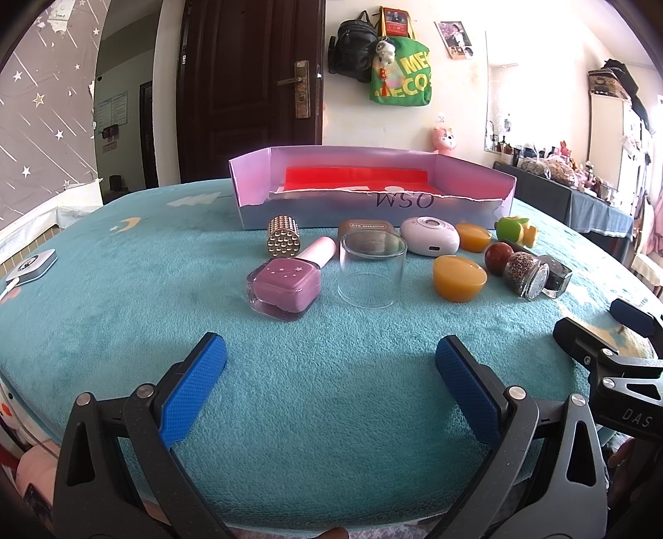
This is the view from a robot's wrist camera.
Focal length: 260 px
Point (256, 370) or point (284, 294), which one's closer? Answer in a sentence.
It looks like point (256, 370) is nearer.
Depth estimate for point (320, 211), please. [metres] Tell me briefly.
Depth: 0.226 m.
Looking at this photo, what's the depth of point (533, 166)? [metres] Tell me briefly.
Close to 1.037 m.
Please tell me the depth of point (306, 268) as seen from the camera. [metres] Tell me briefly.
Looks like 0.141 m.
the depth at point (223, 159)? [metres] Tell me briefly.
Somewhere near 1.093 m.
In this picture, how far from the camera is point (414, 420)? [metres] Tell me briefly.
Depth: 0.079 m.
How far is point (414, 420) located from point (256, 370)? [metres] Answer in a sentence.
My estimate is 0.068 m.
